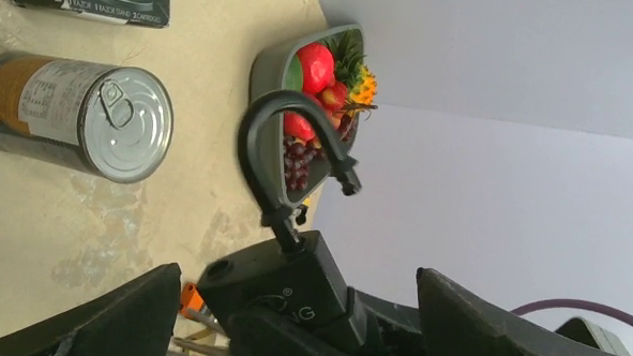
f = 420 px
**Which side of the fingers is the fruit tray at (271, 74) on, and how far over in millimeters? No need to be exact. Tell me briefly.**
That's 52 millimetres left.

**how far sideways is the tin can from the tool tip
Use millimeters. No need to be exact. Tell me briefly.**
Roughly 127 millimetres left.

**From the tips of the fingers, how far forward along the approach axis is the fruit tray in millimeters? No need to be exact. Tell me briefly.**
About 409 millimetres.

